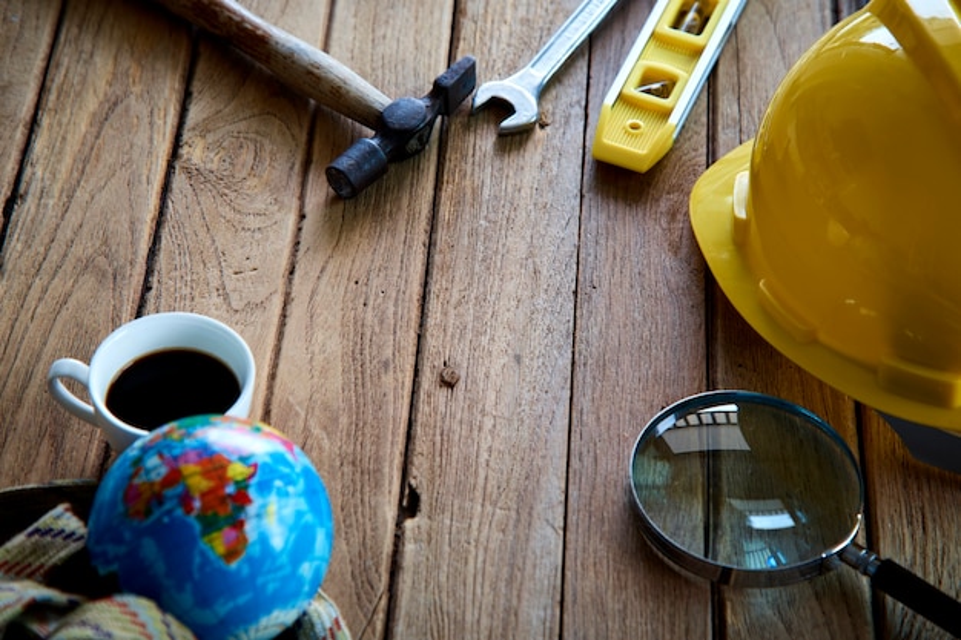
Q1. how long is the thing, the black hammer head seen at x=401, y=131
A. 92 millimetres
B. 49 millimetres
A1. A

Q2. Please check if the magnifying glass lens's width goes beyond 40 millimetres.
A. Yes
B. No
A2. A

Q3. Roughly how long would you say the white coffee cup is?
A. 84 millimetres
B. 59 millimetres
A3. A

